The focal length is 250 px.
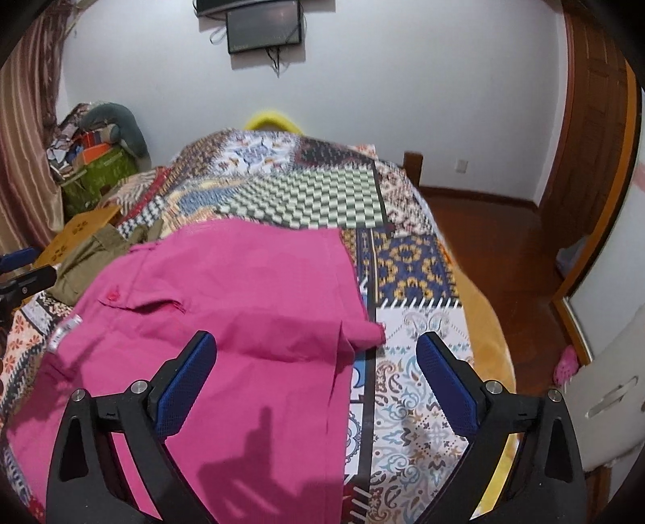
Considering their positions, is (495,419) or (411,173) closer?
(495,419)

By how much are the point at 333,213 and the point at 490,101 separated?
1.572 m

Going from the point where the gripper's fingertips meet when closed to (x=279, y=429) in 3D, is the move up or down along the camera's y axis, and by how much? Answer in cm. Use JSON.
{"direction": "down", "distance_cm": 8.0}

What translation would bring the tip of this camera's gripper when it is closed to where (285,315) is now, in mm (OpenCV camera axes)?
(-25, 1, 66)

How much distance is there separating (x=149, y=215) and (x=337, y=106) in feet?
3.898

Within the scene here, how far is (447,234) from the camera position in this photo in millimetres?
1288

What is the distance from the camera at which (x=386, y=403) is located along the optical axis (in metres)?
0.177

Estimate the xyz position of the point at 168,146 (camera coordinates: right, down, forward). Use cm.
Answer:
(-97.2, -80.0, 130.3)

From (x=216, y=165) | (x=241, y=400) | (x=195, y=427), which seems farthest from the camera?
(x=216, y=165)

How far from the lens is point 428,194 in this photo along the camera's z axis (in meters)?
1.547

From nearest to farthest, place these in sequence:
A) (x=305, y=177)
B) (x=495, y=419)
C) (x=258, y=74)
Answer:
(x=495, y=419) < (x=305, y=177) < (x=258, y=74)

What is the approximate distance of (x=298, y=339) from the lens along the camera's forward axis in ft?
0.623

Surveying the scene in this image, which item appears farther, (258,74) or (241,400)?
(258,74)

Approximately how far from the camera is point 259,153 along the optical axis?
586 millimetres

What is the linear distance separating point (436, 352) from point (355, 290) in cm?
17.2

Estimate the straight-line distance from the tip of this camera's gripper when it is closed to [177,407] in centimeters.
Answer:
8.0

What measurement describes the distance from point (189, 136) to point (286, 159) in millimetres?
1168

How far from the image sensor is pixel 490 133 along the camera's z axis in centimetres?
117.3

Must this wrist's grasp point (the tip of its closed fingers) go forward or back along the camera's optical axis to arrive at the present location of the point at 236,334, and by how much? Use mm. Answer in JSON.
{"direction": "forward", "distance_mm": 67}

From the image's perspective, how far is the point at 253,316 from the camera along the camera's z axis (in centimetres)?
19.7

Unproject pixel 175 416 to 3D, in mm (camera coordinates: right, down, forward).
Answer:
(-47, 50, 63)

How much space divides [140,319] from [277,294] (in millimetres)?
149

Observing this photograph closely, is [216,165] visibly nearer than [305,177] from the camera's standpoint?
No

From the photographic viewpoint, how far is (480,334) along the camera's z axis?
22.3 cm

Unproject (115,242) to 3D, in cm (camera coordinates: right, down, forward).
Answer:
(-40.0, -4.9, 38.2)

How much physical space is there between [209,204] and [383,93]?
1.263 metres

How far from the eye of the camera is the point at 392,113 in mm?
1196
